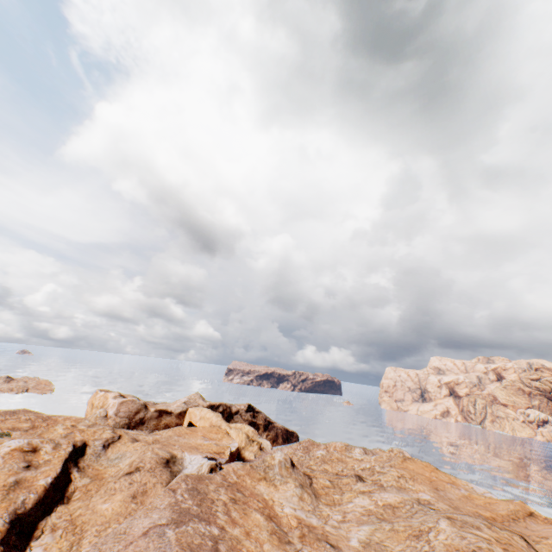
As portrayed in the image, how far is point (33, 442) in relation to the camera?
91.2 feet

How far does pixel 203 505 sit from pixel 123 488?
9.11 metres

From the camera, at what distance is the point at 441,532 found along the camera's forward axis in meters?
19.0

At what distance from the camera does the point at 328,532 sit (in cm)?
2102

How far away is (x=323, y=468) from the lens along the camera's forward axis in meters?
36.2

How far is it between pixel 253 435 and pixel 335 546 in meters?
40.2

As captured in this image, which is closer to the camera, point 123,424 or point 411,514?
point 411,514

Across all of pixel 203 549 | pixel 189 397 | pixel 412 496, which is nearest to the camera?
pixel 203 549

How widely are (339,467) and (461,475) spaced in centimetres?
5715

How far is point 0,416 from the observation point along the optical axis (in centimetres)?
4534

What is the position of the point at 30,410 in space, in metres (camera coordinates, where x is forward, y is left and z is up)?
(50.94, 45.29, -24.91)

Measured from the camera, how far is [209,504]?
2033 cm

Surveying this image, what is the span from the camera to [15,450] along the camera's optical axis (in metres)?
25.9

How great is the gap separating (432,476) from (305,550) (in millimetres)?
21783

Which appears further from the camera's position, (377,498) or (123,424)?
(123,424)

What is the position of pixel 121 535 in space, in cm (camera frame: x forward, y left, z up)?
(1744, 978, -1637)

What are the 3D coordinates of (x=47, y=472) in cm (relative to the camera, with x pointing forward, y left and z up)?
(2416, 1997, -1717)

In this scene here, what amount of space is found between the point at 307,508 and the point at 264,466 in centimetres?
615

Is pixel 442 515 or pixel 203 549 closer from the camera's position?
pixel 203 549

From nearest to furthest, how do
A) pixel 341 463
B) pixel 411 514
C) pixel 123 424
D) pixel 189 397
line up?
pixel 411 514 → pixel 341 463 → pixel 123 424 → pixel 189 397

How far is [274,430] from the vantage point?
76062 millimetres

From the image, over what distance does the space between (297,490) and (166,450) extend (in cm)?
1411

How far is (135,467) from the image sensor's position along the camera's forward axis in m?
25.8
